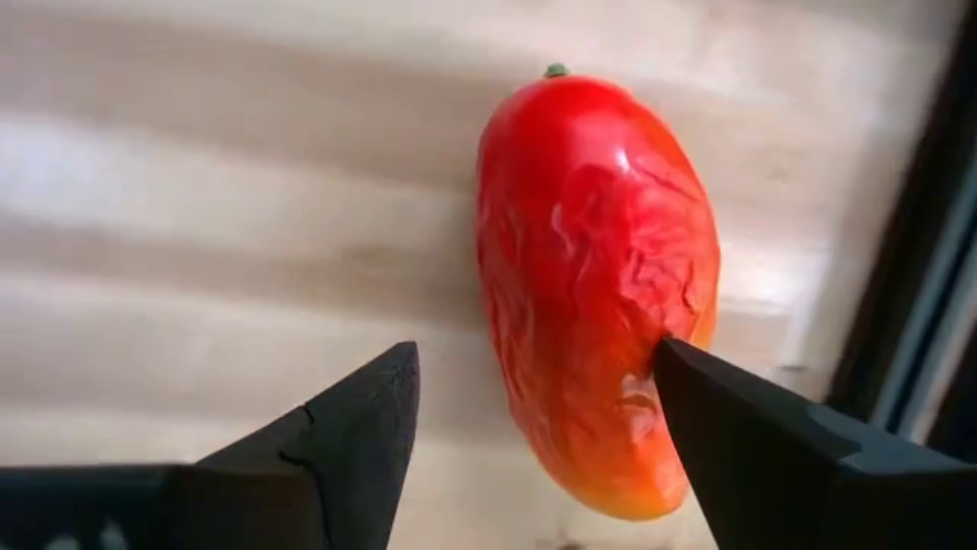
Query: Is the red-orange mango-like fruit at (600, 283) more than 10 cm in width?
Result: No.
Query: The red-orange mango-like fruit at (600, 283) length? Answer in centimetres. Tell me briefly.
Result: Maybe 9.9 cm.
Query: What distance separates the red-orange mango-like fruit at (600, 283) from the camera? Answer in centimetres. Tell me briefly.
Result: About 10.2 cm from the camera.
